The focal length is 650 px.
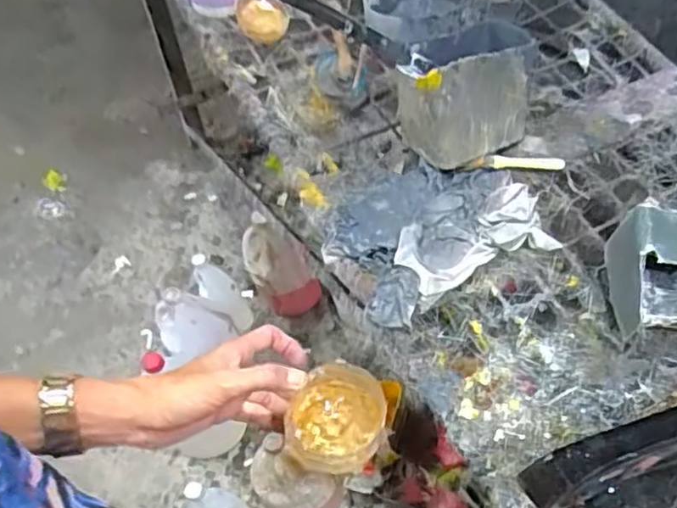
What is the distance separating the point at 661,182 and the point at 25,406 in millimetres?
775

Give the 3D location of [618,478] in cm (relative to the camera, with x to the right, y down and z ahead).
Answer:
(22.4, 17.8, 46.4)

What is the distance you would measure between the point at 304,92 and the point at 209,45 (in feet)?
0.683

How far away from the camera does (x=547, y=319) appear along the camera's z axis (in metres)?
0.743

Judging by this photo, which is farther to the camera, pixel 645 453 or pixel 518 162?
pixel 518 162

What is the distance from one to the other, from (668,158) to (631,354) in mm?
332

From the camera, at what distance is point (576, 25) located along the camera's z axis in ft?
3.440

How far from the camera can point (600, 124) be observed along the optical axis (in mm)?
912

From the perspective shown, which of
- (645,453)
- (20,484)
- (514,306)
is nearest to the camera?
(20,484)

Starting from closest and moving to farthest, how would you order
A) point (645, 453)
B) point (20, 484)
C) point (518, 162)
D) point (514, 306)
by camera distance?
point (20, 484) < point (645, 453) < point (514, 306) < point (518, 162)

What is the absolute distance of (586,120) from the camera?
3.037 ft

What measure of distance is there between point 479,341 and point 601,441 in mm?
247

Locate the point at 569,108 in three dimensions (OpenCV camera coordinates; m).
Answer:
(0.351, -0.218, 0.952)

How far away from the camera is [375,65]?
3.465 feet

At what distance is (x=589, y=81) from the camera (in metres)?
0.987

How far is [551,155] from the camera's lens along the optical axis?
2.884ft

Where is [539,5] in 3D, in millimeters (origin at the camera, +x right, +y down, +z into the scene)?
(348, -417, 1109)

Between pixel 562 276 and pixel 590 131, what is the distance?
0.253 m

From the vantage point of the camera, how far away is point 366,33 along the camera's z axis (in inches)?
30.76

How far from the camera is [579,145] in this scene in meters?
0.887

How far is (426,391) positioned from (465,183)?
30.6 centimetres

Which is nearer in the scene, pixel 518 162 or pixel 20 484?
pixel 20 484
